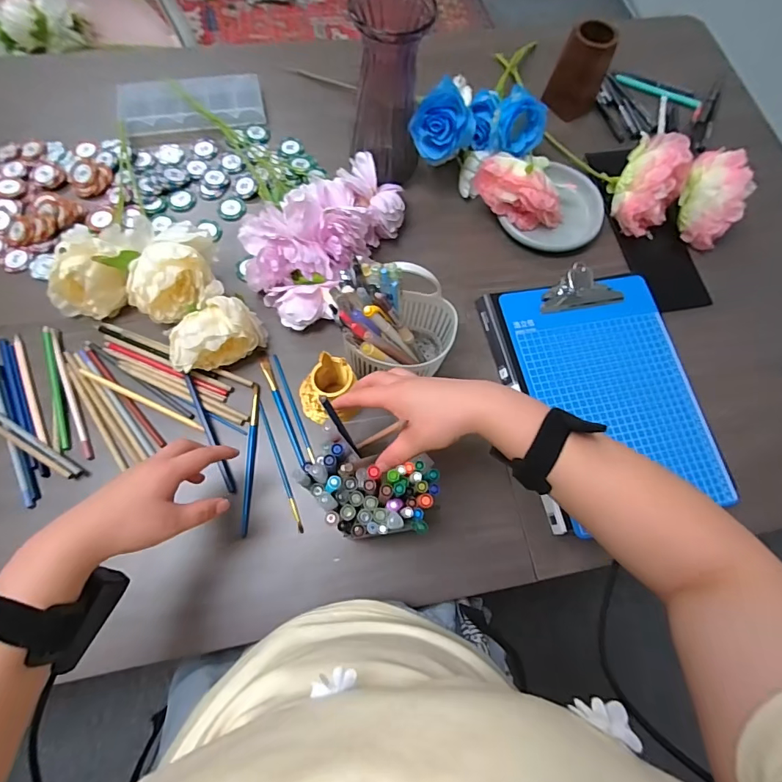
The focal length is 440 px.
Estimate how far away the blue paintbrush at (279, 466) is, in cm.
50.1
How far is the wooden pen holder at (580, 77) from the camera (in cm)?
66.3
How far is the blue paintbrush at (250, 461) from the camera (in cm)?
50.8
